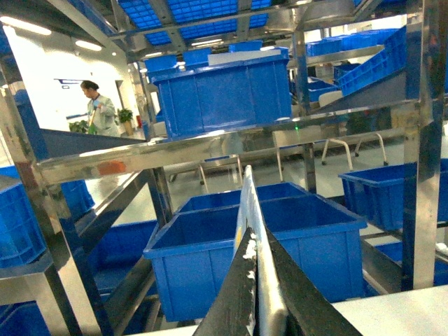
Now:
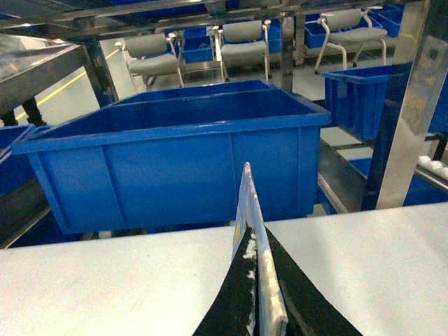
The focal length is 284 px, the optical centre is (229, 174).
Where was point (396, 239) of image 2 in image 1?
[434, 312]
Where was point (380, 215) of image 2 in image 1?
[418, 294]
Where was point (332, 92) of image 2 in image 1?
[351, 191]
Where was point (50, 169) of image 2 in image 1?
[167, 269]
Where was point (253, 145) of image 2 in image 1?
[315, 245]
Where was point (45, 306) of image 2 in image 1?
out of view
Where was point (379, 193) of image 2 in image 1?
[413, 277]
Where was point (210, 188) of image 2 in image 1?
hidden
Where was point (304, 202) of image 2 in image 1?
[355, 287]
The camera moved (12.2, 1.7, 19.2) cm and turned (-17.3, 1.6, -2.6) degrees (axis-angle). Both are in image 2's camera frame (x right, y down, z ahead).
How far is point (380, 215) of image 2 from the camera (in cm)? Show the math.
In image 1: (418, 294)
Lens distortion: small
Corrected for the turn = (418, 294) rotated by (17.3, -1.6, 2.6) degrees = (390, 208)
Shift in x = 390 - 380 = 10 px
Pixels from centre = 390 - 229 = 161 px
Depth = (focal length × move right - pixels from centre × move ahead) / shift = (284 × 12.2 - 161 × 19.2) / 10 = (3464.8 - 3091.2) / 10 = 373.6 / 10 = 37.4 cm
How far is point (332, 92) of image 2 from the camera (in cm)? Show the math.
In image 1: (351, 191)
Lens distortion: small
Corrected for the turn = (351, 191) rotated by (17.3, -1.6, 2.6) degrees = (346, 110)
Shift in y = 110 - 92 = 18 px
Pixels from centre = 110 - 174 = -64 px
Depth = (focal length × move down - pixels from centre × move ahead) / shift = (284 × 1.7 - (-64) × 19.2) / 18 = (482.8 - (-1228.8)) / 18 = 1711.6 / 18 = 95.1 cm
